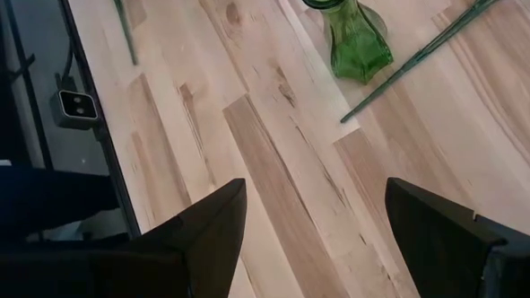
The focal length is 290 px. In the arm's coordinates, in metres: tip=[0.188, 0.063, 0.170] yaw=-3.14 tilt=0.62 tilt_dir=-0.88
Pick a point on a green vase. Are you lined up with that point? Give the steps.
Green vase: pixel (355, 29)
Going straight down, the gripper lands at: (382, 177)
Offset right in the image: about -0.010 m
Offset up in the image: about 0.118 m
Image right, in the arm's axes = (cos(yaw), sin(yaw)) = (cos(-3.14), sin(-3.14)) = (-1.000, -0.002)
Image up, in the arm's axes = (-sin(yaw), cos(yaw)) = (0.002, -1.000)
Move = offset right * image right + offset up * image up = -0.010 * (-1.000, -0.002) + 0.118 * (0.002, -1.000) = (0.010, -0.118) m
Goal = tip + move = (0.188, 0.063) + (0.010, -0.118) = (0.198, -0.055) m
Length of the move = sqrt(0.010^2 + (-0.118)^2) = 0.118 m
Lined up (within 0.02 m)? 0.118 >= 0.02, so no
